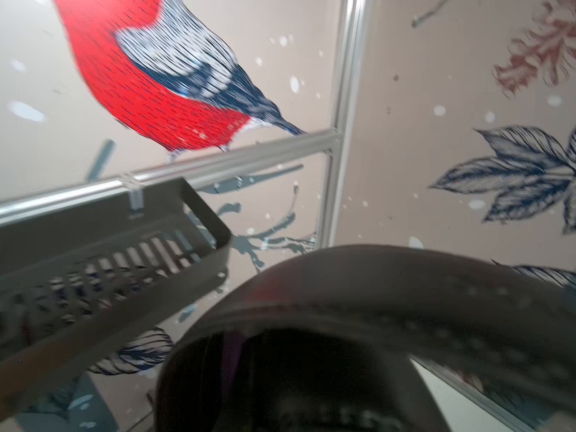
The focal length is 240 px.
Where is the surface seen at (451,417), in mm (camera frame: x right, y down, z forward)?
(40, 46, 65)

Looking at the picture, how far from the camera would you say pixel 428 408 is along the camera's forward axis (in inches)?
2.64

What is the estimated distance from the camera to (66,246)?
0.234 metres

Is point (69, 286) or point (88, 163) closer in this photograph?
point (69, 286)

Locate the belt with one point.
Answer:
[389,284]

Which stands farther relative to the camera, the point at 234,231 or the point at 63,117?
the point at 234,231

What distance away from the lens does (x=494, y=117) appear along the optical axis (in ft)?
1.292

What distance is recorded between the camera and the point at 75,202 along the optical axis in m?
0.221

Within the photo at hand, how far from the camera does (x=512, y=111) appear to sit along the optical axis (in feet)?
1.242

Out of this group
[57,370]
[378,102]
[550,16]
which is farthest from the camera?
[378,102]

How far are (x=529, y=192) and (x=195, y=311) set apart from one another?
588mm

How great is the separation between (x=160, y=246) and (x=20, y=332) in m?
0.134

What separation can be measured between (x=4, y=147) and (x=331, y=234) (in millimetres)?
652

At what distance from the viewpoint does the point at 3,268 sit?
0.201 m

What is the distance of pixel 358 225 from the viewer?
640 mm

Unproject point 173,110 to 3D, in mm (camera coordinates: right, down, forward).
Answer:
(-158, -137, 320)

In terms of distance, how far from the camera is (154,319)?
211 millimetres

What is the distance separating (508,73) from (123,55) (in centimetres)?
51.0
